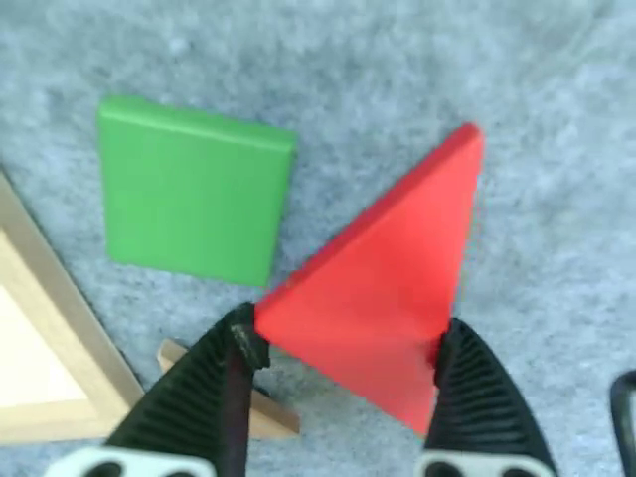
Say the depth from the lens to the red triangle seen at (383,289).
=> 10.0 cm
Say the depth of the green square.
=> 8.6 cm
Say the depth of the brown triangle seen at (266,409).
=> 13.0 cm
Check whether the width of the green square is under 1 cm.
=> No
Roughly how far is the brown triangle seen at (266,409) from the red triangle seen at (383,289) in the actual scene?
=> 5.7 cm
